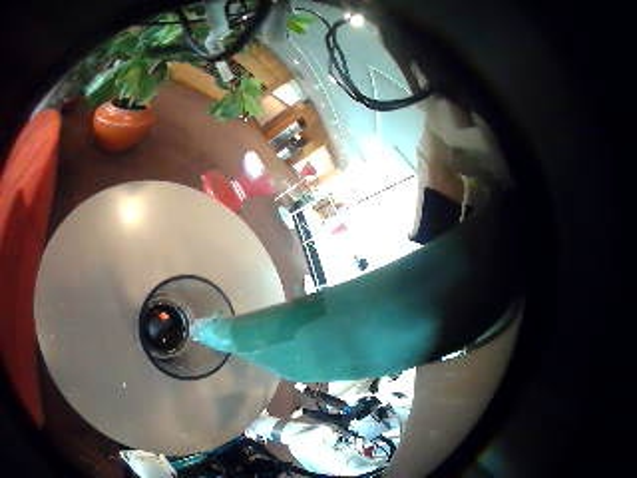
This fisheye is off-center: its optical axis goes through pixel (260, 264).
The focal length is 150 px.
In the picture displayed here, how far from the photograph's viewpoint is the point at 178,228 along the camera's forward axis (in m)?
0.435

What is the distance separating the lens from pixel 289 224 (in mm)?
3325

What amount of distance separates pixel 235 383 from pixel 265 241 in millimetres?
2107

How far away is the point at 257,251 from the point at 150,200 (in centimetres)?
49.3

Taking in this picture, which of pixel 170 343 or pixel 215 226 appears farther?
pixel 215 226

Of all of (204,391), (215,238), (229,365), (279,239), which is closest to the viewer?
(204,391)

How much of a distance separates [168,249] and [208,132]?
3339 mm

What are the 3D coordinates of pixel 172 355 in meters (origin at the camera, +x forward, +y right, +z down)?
(0.230, -0.166, 0.173)

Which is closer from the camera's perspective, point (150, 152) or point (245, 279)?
point (245, 279)

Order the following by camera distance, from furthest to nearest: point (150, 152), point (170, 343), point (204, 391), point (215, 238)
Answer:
1. point (150, 152)
2. point (215, 238)
3. point (204, 391)
4. point (170, 343)

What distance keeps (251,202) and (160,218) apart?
231.2 centimetres

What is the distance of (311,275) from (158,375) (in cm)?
345.4

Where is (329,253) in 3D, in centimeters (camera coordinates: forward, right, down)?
(339.9, 169.7, -27.0)

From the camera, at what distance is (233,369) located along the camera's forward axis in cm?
40.4

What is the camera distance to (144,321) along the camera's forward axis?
220mm

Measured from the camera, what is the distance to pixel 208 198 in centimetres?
57.6

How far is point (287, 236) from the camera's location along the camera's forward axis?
3116 millimetres

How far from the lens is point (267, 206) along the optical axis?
2.925 metres

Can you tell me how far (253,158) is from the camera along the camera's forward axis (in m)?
1.221

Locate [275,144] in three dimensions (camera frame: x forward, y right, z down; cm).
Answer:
(546.0, 72.7, -538.3)

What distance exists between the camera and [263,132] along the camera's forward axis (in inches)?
212.66

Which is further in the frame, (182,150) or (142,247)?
(182,150)

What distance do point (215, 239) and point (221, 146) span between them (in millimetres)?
3044
